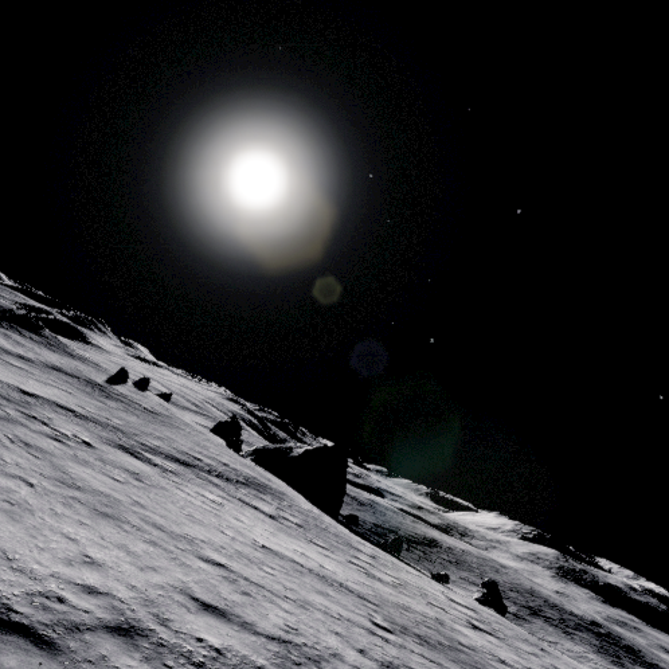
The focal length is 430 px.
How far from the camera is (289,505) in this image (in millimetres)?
26795

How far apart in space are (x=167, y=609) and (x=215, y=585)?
231 cm

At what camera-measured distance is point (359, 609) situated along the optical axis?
14333 millimetres

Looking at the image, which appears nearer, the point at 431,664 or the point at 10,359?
the point at 431,664

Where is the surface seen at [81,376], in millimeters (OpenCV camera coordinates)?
(-21146, 3553, 36712)

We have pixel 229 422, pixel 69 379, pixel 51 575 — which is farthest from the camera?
pixel 229 422

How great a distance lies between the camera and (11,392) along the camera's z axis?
20.3 meters

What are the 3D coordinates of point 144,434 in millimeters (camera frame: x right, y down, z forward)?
(-11363, 6012, 26324)

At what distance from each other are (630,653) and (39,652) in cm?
8692

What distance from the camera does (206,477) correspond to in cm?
2293

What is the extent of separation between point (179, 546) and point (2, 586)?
557 centimetres

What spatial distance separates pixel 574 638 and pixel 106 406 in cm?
6697

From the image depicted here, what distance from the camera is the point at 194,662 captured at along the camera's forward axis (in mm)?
7478

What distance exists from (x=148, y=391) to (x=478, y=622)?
43155 mm

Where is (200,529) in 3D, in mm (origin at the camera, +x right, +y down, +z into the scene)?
(-4343, 6389, 14391)

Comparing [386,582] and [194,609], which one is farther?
[386,582]

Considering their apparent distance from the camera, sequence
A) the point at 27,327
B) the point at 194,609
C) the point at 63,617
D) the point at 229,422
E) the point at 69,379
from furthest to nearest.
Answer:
the point at 229,422 > the point at 27,327 > the point at 69,379 > the point at 194,609 > the point at 63,617

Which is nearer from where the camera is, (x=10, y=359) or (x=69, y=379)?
(x=10, y=359)

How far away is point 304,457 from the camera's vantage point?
4578cm

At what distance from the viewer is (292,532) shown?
20.2 metres

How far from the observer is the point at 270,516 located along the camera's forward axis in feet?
69.9

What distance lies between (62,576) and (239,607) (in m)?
4.04

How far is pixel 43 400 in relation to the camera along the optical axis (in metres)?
22.0
